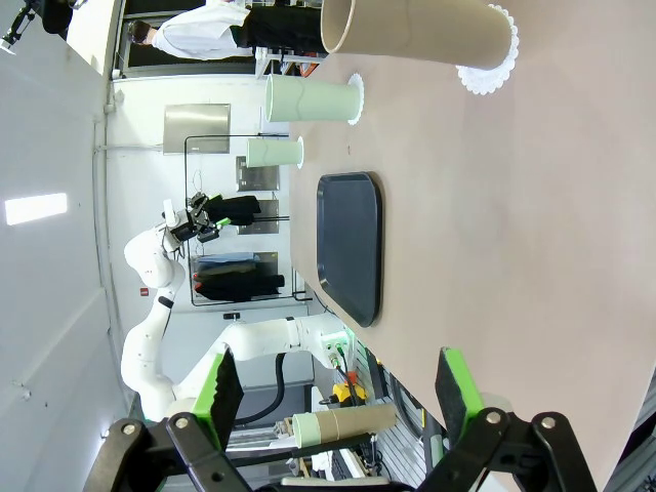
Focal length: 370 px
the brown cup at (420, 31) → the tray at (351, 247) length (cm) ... 49
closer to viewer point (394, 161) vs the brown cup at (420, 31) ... brown cup at (420, 31)
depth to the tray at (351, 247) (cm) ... 70
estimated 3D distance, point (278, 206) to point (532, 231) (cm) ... 429
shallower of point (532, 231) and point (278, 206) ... point (532, 231)
